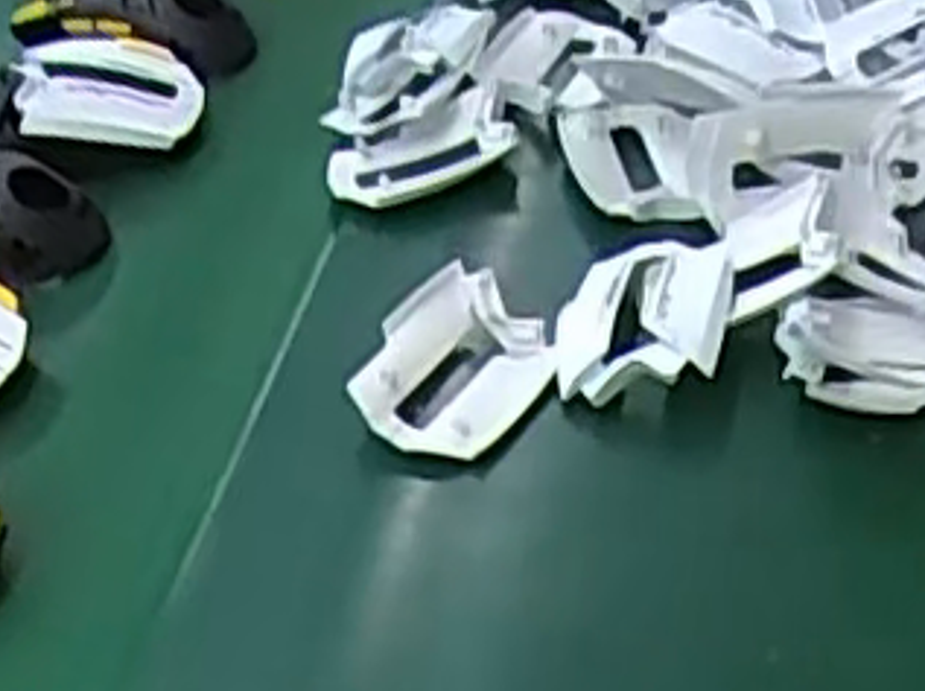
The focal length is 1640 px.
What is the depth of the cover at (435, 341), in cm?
59.4
